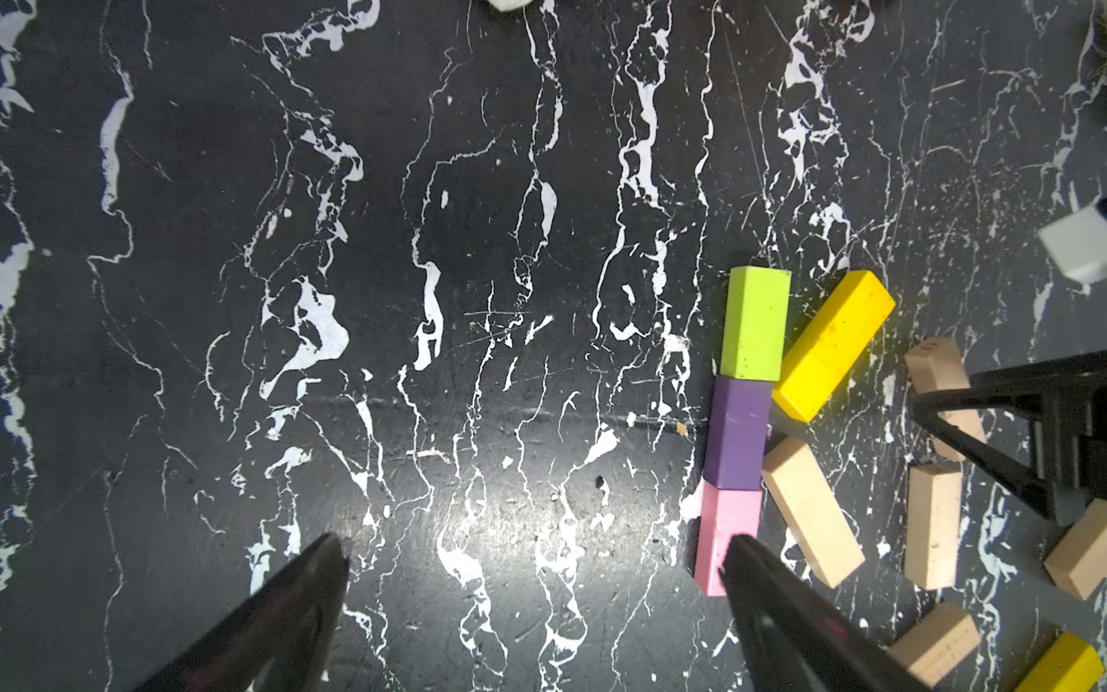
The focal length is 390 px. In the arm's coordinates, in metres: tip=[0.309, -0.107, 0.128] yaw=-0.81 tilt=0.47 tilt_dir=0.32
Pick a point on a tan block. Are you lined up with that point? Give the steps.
Tan block: pixel (793, 477)
Where the gripper would land: (496, 426)
Error right in the picture ≈ 0.177 m
Error up in the picture ≈ -0.035 m
Picture right, in the arm's axes = (cos(yaw), sin(yaw)) = (cos(-0.81), sin(-0.81)) = (0.689, -0.724)
Picture up, in the arm's axes = (-sin(yaw), cos(yaw)) = (0.724, 0.689)
Move = error right · picture right + error up · picture up = 0.177 · (0.689, -0.724) + (-0.035) · (0.724, 0.689) = (0.097, -0.152) m
New position = tip + move = (0.309, -0.107) + (0.097, -0.152) = (0.406, -0.259) m
Distance to move = √(0.097² + (-0.152)²) = 0.180 m
Lined up (within 0.02 m)? 0.180 ≥ 0.02, so no
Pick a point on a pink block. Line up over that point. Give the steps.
Pink block: pixel (732, 508)
Where the gripper would land: (496, 426)
Error right in the picture ≈ 0.136 m
Error up in the picture ≈ -0.049 m
Picture right, in the arm's axes = (cos(yaw), sin(yaw)) = (cos(-0.81), sin(-0.81)) = (0.689, -0.724)
Picture up, in the arm's axes = (-sin(yaw), cos(yaw)) = (0.724, 0.689)
Move = error right · picture right + error up · picture up = 0.136 · (0.689, -0.724) + (-0.049) · (0.724, 0.689) = (0.058, -0.132) m
New position = tip + move = (0.309, -0.107) + (0.058, -0.132) = (0.367, -0.239) m
Distance to move = √(0.058² + (-0.132)²) = 0.144 m
Lined up already (within 0.02 m)? 0.144 ≥ 0.02, so no
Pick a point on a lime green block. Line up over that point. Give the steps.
Lime green block: pixel (759, 286)
Where the gripper would land: (496, 426)
Error right in the picture ≈ 0.147 m
Error up in the picture ≈ 0.072 m
Picture right, in the arm's axes = (cos(yaw), sin(yaw)) = (cos(-0.81), sin(-0.81)) = (0.689, -0.724)
Picture up, in the arm's axes = (-sin(yaw), cos(yaw)) = (0.724, 0.689)
Move = error right · picture right + error up · picture up = 0.147 · (0.689, -0.724) + 0.072 · (0.724, 0.689) = (0.153, -0.057) m
New position = tip + move = (0.309, -0.107) + (0.153, -0.057) = (0.462, -0.164) m
Distance to move = √(0.153² + (-0.057)²) = 0.163 m
Lined up already (within 0.02 m)? 0.163 ≥ 0.02, so no
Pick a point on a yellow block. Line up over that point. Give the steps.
Yellow block: pixel (839, 333)
Where the gripper would land: (496, 426)
Error right in the picture ≈ 0.204 m
Error up in the picture ≈ 0.046 m
Picture right, in the arm's axes = (cos(yaw), sin(yaw)) = (cos(-0.81), sin(-0.81)) = (0.689, -0.724)
Picture up, in the arm's axes = (-sin(yaw), cos(yaw)) = (0.724, 0.689)
Move = error right · picture right + error up · picture up = 0.204 · (0.689, -0.724) + 0.046 · (0.724, 0.689) = (0.174, -0.116) m
New position = tip + move = (0.309, -0.107) + (0.174, -0.116) = (0.483, -0.223) m
Distance to move = √(0.174² + (-0.116)²) = 0.209 m
Lined up already (within 0.02 m)? 0.209 ≥ 0.02, so no
